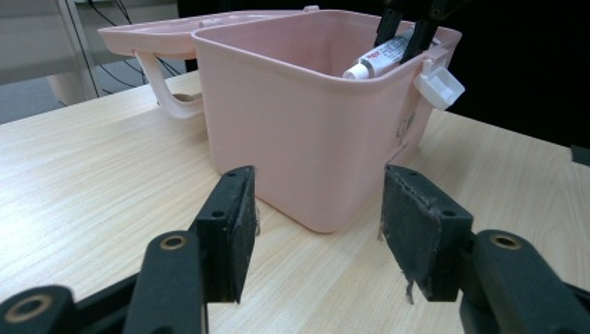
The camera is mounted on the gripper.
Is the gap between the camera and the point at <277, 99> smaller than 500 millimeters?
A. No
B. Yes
B
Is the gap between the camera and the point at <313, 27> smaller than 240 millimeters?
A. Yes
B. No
B
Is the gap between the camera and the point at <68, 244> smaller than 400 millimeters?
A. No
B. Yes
B
